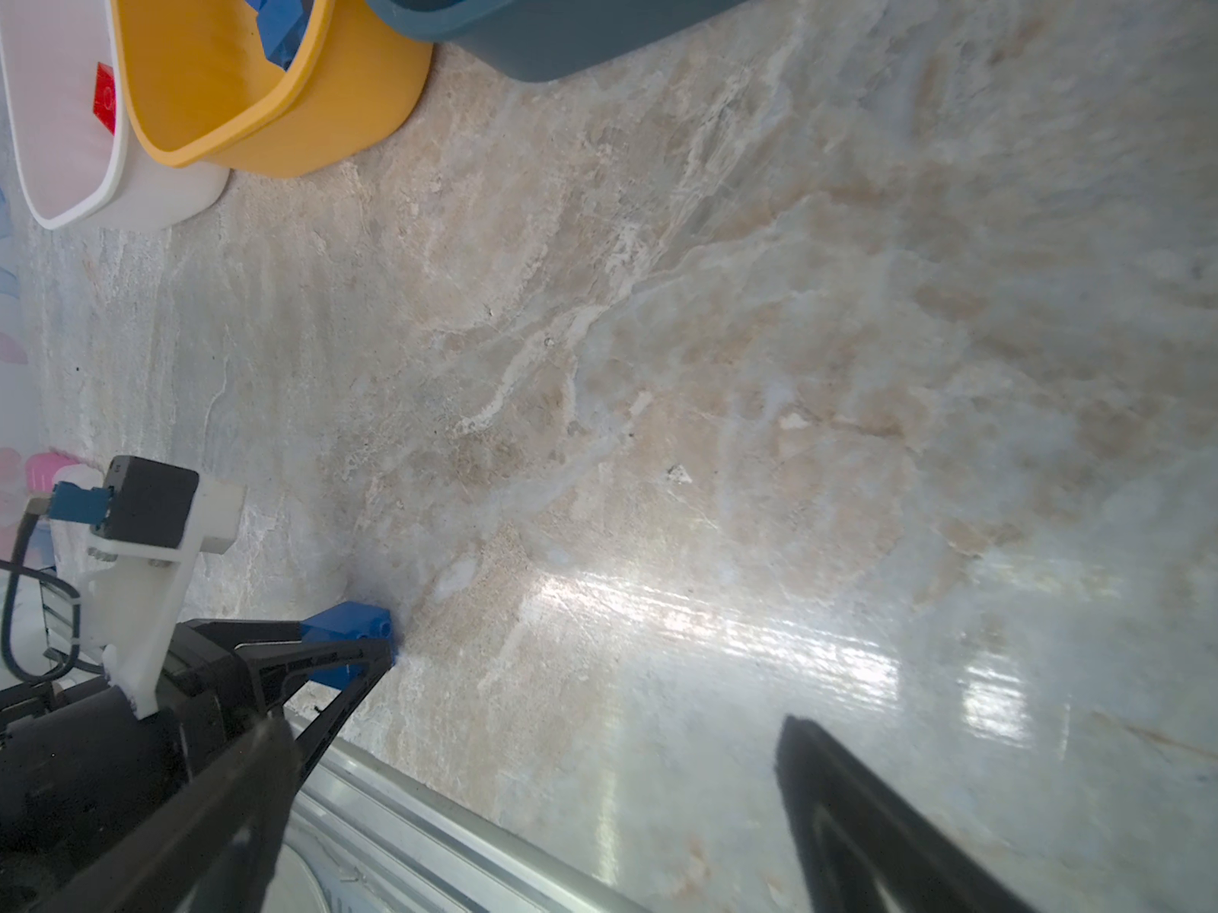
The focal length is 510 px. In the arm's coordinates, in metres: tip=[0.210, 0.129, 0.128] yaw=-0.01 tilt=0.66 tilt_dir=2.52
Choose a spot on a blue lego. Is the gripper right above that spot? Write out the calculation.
Blue lego: at (355, 619)
Spot straight below the gripper: (698, 567)
Error right in the picture ≈ -0.181 m
Error up in the picture ≈ -0.054 m
Picture right, in the arm's axes = (cos(yaw), sin(yaw)) = (cos(-0.01), sin(-0.01)) = (1.000, -0.010)
Picture up, in the arm's axes = (-sin(yaw), cos(yaw)) = (0.010, 1.000)
Move = error right * picture right + error up * picture up = -0.181 * (1.000, -0.010) + (-0.054) * (0.010, 1.000) = (-0.182, -0.052) m
Goal = tip + move = (0.210, 0.129) + (-0.182, -0.052) = (0.028, 0.077) m
Length of the move = sqrt((-0.182)^2 + (-0.052)^2) = 0.189 m
Lined up (within 0.02 m)? 0.189 >= 0.02, so no
